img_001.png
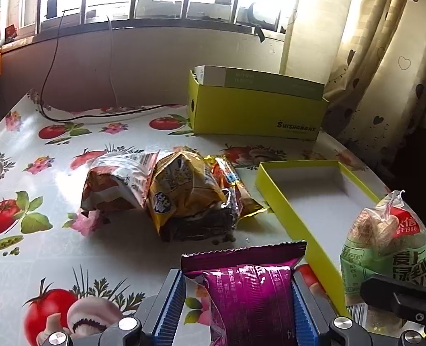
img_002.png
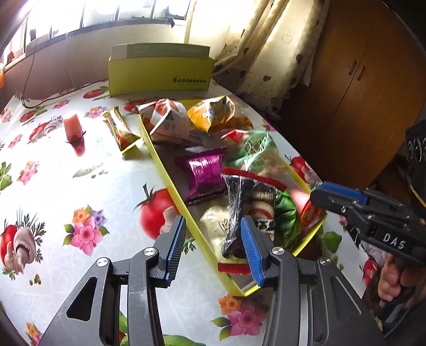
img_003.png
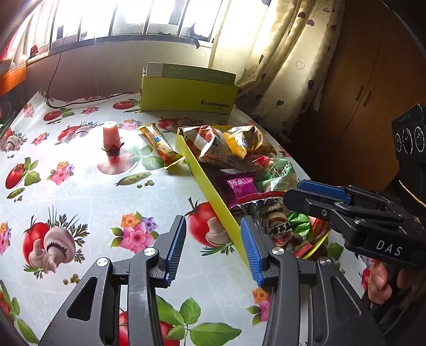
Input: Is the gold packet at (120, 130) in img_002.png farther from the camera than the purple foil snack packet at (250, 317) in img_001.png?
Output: Yes.
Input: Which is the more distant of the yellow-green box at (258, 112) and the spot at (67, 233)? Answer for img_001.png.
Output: yellow-green box at (258, 112)
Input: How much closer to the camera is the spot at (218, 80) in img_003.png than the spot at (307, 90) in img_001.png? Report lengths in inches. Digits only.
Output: 2.3
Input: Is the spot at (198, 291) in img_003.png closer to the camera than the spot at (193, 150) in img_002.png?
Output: Yes.
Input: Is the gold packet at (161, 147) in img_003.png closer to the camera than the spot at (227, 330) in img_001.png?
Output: No.
